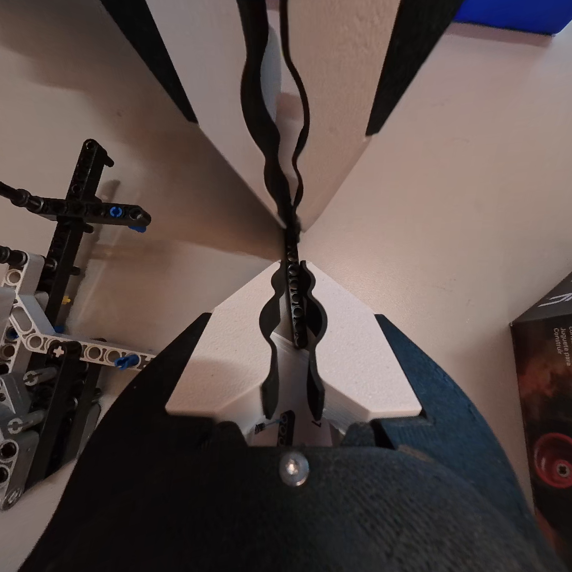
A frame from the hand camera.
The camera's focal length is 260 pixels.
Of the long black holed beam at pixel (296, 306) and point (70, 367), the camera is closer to point (70, 367).
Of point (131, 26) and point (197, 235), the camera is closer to point (131, 26).
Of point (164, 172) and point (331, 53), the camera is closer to point (331, 53).
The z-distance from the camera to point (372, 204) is 6.7 in.
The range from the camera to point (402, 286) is 6.1 in.
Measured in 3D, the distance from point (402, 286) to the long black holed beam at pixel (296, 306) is 2.6 in.
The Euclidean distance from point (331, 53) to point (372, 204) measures 4.5 in.
